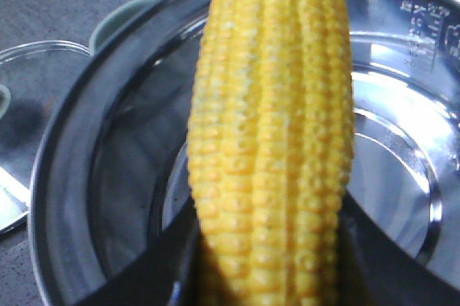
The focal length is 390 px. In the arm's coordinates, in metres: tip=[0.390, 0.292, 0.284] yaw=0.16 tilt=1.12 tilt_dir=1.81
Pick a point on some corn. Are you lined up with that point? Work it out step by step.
Corn: at (272, 121)
Going straight down, the gripper lands at: (259, 213)
Error right in the picture: about 0.010 m
Error up in the picture: about -0.002 m
Picture right, in the arm's axes = (cos(yaw), sin(yaw)) = (cos(0.16), sin(0.16)) = (0.987, 0.159)
Picture up, in the arm's axes = (-sin(yaw), cos(yaw)) = (-0.159, 0.987)
Move = error right * picture right + error up * picture up = 0.010 * (0.987, 0.159) + (-0.002) * (-0.159, 0.987) = (0.010, 0.000) m
New position = tip + move = (0.390, 0.292) + (0.010, 0.000) = (0.400, 0.292) m
Distance to move = sqrt(0.010^2 + 0.000^2) = 0.010 m
Lined up (within 0.02 m)? 0.010 < 0.02, so yes
